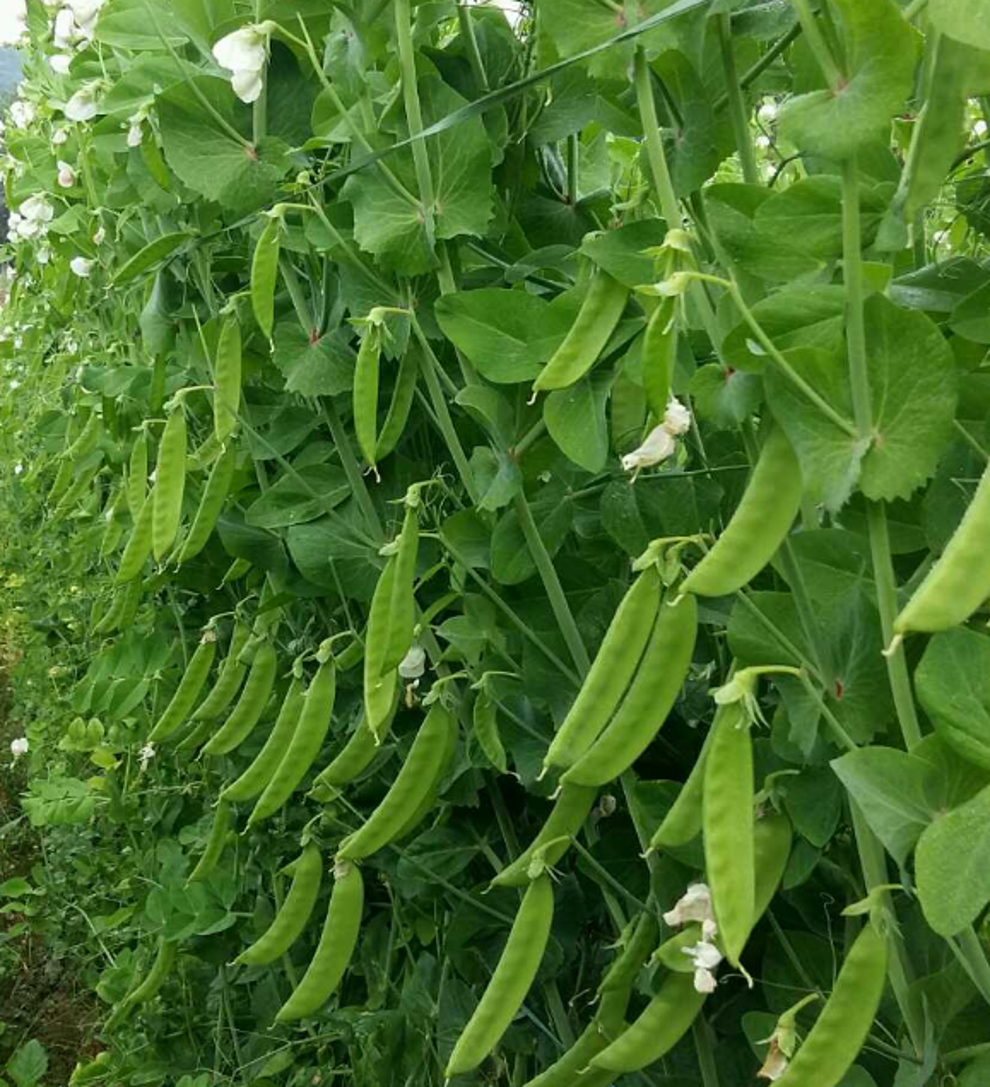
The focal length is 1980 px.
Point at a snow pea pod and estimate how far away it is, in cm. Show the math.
Position in the image: (508, 980)
Edge pixels: (448, 1079), (549, 877)
Size in the image = √((549 - 448)² + (1079 - 877)²) = 226 px
Real size ≈ 8.3 cm
Distance from the camera = focal length · real size / size in the image = 1980 · 8.3 / 226 = 72.7 cm
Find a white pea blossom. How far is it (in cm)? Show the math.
Position in the image: (245, 58)
Edge pixels: (241, 99), (248, 24)
Size in the image = √((248 - 241)² + (99 - 24)²) = 75 px
Real size ≈ 3.0 cm
Distance from the camera = focal length · real size / size in the image = 1980 · 3.0 / 75 = 79.2 cm
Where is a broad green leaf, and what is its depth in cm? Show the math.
Position in the image: (889, 793)
Edge pixels: (862, 747), (917, 840)
Size in the image = √((917 - 862)² + (840 - 747)²) = 108 px
Real size ≈ 3.3 cm
Distance from the camera = focal length · real size / size in the image = 1980 · 3.3 / 108 = 60.5 cm
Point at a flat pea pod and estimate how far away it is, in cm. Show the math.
Position in the image: (730, 829)
Edge pixels: (730, 706), (734, 963)
Size in the image = √((734 - 730)² + (963 - 706)²) = 257 px
Real size ≈ 7.9 cm
Distance from the camera = focal length · real size / size in the image = 1980 · 7.9 / 257 = 60.9 cm
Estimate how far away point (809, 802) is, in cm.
67.3
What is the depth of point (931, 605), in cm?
55.0
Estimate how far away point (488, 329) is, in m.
0.730
